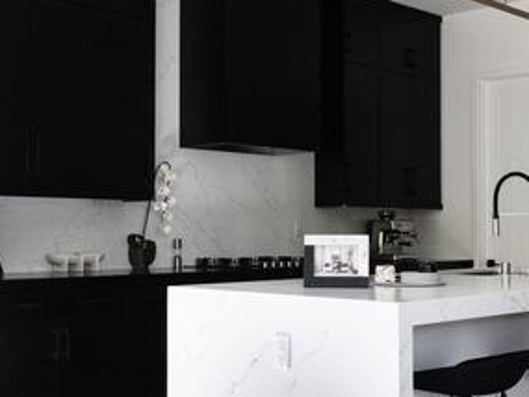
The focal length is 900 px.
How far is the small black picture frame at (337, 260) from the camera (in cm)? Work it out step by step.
Edge pixels: (303, 260), (370, 260)
Physical size ≈ 24.5 cm
Size in the image = 370 - 303 = 67 px
Depth = focal length × physical size / size in the image = 900 × 24.5 / 67 = 329.1 cm
